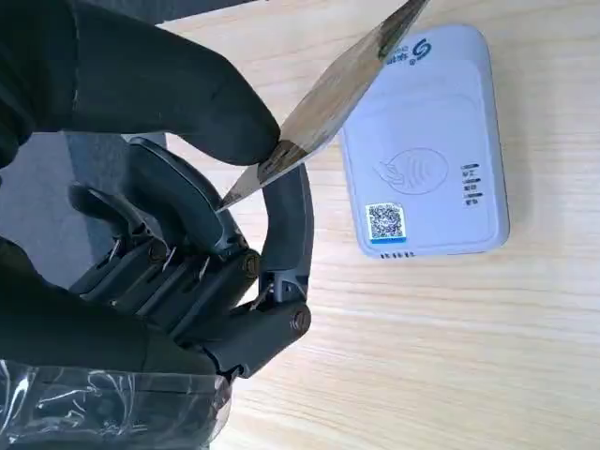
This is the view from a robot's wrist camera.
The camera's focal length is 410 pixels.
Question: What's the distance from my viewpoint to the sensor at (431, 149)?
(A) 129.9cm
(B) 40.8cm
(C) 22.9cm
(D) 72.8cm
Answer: (C)

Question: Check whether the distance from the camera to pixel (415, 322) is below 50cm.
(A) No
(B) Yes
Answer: (B)

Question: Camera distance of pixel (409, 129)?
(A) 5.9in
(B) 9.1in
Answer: (B)

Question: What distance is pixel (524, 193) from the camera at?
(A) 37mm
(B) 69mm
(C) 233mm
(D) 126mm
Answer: (C)

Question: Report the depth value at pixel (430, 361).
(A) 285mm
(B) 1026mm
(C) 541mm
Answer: (A)

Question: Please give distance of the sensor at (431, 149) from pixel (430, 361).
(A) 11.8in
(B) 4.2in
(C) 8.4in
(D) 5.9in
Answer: (D)

